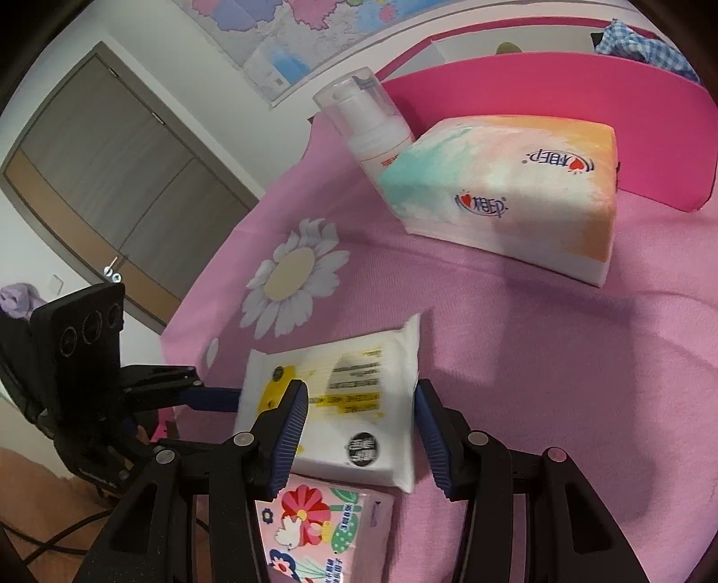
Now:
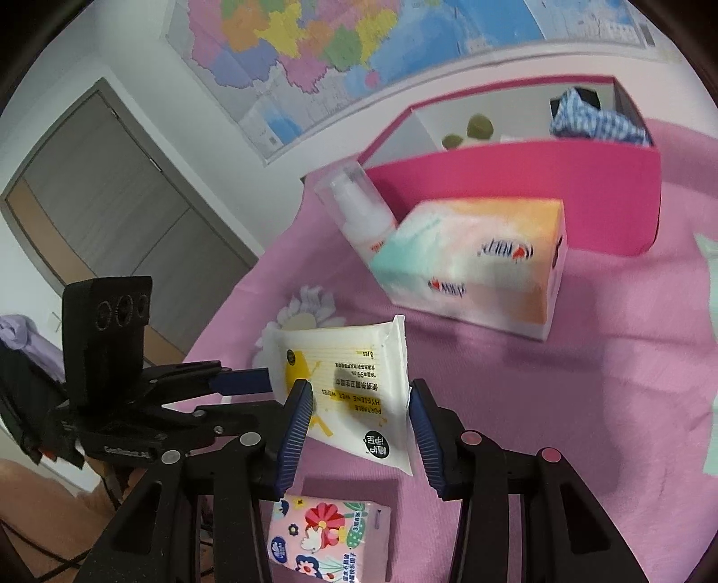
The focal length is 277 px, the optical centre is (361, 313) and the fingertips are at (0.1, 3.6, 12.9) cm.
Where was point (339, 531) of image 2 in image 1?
[322, 527]
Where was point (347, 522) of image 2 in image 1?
[333, 517]
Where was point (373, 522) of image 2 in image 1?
[369, 519]
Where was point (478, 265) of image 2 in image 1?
[524, 175]
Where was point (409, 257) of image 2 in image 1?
[430, 166]
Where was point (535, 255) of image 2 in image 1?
[597, 170]
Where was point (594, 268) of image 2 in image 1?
[644, 216]
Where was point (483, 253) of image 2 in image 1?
[529, 162]
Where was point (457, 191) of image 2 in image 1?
[486, 110]
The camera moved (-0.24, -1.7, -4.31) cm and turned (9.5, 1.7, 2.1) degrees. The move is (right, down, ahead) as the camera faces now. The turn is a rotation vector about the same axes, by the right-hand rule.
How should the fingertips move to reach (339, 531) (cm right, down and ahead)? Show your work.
Match in image 1: (322, 527)
Lens distortion: too large to triangulate
Depth by eye ≈ 11.2 cm
Right of the camera ≈ -1.2 cm
Down from the camera ≈ 11.4 cm
From the fingertips = (right, down, depth) - fingertips = (-1.2, 11.4, 11.2) - (0.1, 3.6, 12.9) = (-1.3, 7.8, -1.7) cm
Would the fingertips close on that exact spot? no
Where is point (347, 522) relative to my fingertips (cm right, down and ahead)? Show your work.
Match in image 1: (333, 517)
Lens distortion: too large to triangulate
Depth by eye ≈ 11.4 cm
Right of the camera ≈ -0.8 cm
Down from the camera ≈ 10.9 cm
From the fingertips = (right, down, depth) - fingertips = (-0.8, 10.9, 11.4) - (0.1, 3.6, 12.9) = (-0.9, 7.3, -1.5) cm
Would the fingertips close on that exact spot? no
